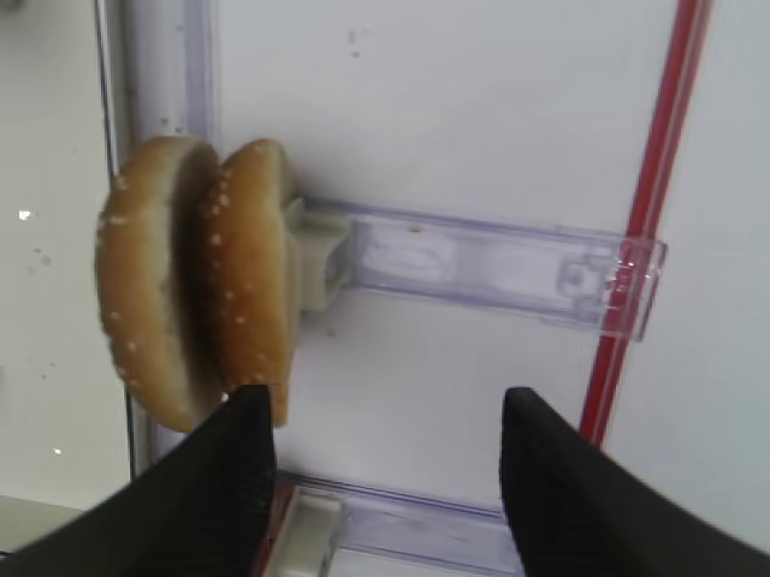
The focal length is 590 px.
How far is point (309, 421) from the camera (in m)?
0.26
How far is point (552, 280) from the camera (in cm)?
22.1
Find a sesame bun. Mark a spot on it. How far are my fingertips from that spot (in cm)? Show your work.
Where the fingertips would meet: pixel (387, 432), depth ≈ 11.9 cm
Sesame bun: pixel (146, 275), depth ≈ 13.7 cm
Ahead = object depth - fingertip depth = 13.7 - 11.9 = 1.8 cm
Right of the fingertips ≈ -5.6 cm
Down from the fingertips ≈ -3.2 cm
Distance = sqrt(ahead^2 + right^2 + down^2) = sqrt(1.8^2 + (-5.6)^2 + (-3.2)^2) = 6.7 cm
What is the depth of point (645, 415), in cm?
23.5
